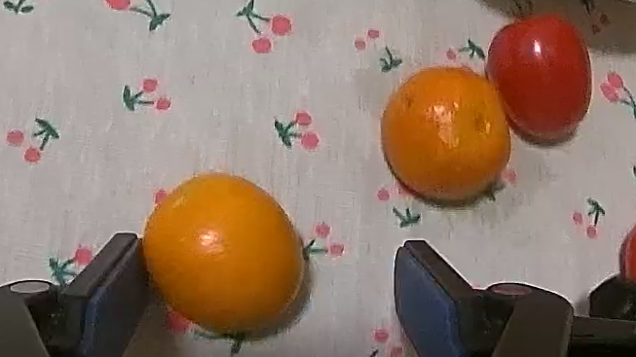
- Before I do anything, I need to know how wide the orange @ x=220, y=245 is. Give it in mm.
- 32 millimeters
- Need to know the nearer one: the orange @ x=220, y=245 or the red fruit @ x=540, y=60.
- the orange
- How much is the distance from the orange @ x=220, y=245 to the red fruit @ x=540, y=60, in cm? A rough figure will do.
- 11 centimeters
